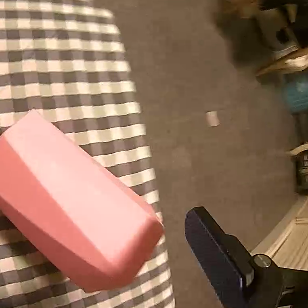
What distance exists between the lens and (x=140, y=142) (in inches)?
8.05

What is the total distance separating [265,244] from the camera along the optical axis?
1.315 meters

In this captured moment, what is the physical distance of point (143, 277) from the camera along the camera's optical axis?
0.192 m

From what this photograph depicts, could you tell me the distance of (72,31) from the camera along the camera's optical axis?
0.578 ft

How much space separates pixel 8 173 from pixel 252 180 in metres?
1.408

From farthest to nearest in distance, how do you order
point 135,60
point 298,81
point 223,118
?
point 298,81
point 223,118
point 135,60

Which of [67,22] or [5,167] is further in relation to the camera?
[67,22]

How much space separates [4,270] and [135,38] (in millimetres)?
968

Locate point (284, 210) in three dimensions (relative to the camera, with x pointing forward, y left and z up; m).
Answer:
(1.649, -1.002, -0.421)

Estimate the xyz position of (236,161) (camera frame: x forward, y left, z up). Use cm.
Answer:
(125.6, -43.5, -4.4)

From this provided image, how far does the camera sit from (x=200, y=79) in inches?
45.60

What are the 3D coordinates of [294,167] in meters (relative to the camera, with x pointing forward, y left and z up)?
(1.865, -1.211, -0.129)

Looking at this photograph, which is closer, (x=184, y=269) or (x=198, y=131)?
(x=184, y=269)

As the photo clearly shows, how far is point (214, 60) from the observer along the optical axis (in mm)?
1278

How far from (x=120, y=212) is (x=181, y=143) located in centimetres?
89.8

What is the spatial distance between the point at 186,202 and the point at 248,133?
2.170ft

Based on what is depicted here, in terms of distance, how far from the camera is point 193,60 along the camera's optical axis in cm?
115.2

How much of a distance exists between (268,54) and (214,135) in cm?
124.6

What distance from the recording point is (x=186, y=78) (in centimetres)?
108.7

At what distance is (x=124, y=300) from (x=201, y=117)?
1003 millimetres

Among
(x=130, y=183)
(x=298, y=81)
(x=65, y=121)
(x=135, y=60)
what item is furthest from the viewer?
(x=298, y=81)

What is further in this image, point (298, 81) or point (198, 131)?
point (298, 81)

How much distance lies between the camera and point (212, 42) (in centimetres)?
130.6
